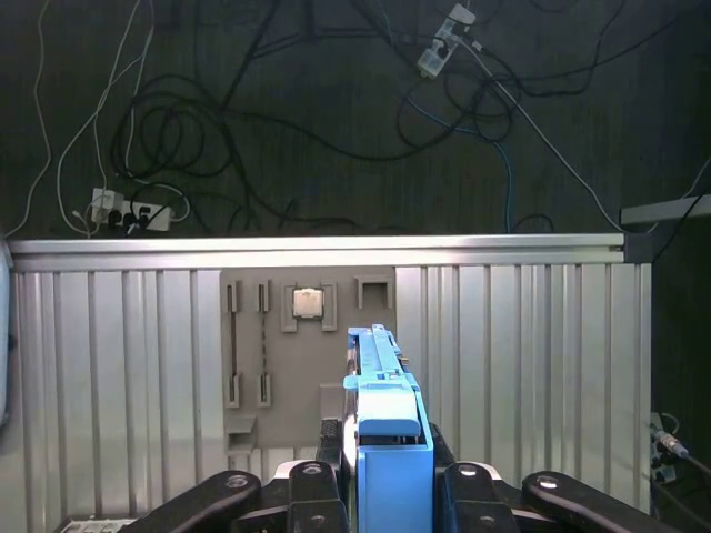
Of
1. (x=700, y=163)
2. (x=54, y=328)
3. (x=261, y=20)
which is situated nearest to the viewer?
(x=54, y=328)

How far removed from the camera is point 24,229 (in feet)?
4.315

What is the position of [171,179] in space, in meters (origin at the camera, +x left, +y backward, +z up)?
(0.562, -1.338, 0.283)

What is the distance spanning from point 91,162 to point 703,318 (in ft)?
6.679

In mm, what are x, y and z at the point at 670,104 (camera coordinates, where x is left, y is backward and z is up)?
(-1036, -1430, 549)

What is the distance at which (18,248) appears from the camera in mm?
508

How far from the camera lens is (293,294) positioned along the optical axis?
51.4 centimetres

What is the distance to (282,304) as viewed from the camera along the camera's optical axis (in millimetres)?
516

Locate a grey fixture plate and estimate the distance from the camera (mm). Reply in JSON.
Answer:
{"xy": [250, 333], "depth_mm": 519}

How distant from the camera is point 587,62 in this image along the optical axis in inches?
55.55

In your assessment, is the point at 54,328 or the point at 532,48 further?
the point at 532,48

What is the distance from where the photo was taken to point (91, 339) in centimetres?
51.8

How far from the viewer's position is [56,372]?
514mm

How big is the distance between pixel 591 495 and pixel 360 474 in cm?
5.5

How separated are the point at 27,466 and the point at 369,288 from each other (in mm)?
457

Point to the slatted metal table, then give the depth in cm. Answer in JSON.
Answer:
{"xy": [522, 365], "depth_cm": 55.2}

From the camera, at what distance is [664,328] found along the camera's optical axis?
145.2 cm

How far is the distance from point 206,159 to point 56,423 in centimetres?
98.5

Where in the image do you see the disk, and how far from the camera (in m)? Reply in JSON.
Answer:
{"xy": [383, 382], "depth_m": 0.138}

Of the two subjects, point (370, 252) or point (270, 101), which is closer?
point (370, 252)
